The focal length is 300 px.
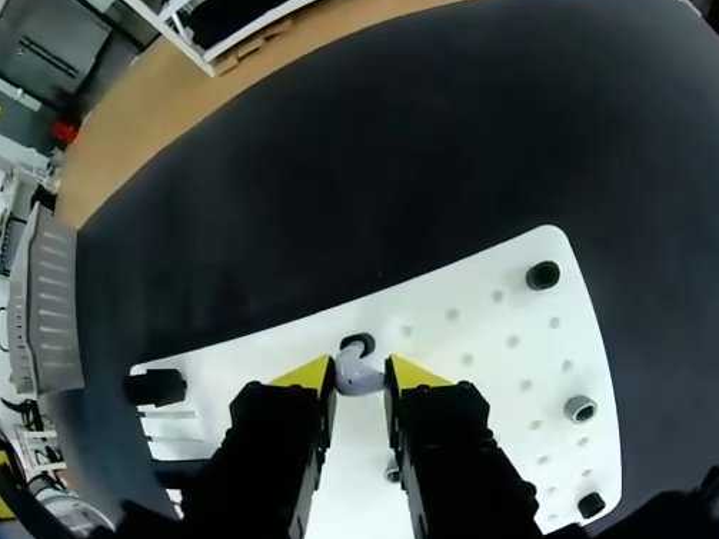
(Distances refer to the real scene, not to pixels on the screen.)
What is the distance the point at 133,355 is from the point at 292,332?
17.3 cm

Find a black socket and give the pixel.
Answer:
(356,343)

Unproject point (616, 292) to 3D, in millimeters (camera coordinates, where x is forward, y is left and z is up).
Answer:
(101, -117, -13)

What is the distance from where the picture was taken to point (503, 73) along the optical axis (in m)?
0.132

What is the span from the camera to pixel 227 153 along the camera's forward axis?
187mm

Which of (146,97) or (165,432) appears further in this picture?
(146,97)

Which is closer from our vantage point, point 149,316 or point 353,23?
point 149,316

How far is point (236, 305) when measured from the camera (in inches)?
6.44

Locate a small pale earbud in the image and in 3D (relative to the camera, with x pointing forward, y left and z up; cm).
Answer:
[355, 373], at (9.7, 0.2, -3.5)

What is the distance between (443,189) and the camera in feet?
0.443

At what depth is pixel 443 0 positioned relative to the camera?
3.328 feet

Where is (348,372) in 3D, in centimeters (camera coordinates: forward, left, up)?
(9.7, 0.4, -3.4)

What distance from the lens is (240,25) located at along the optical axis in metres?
1.200

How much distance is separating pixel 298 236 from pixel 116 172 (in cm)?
247.2

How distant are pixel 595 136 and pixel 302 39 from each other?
1.662 meters

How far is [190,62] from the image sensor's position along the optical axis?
159.1 cm

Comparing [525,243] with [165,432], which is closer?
[525,243]

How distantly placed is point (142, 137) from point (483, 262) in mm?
2377

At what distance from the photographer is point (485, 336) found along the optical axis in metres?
0.113
